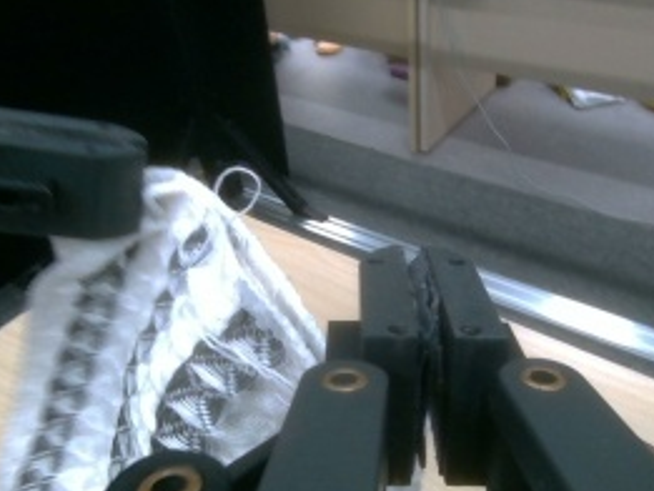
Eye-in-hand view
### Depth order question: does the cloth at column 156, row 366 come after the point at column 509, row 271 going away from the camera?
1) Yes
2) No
2

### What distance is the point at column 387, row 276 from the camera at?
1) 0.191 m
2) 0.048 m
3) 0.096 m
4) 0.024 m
3

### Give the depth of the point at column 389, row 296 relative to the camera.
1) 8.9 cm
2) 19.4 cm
1

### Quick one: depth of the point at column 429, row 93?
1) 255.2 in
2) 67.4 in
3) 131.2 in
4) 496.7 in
2

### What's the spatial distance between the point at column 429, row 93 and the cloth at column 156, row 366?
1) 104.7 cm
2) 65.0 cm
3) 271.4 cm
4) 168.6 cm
4

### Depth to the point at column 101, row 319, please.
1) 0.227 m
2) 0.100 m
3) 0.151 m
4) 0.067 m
3

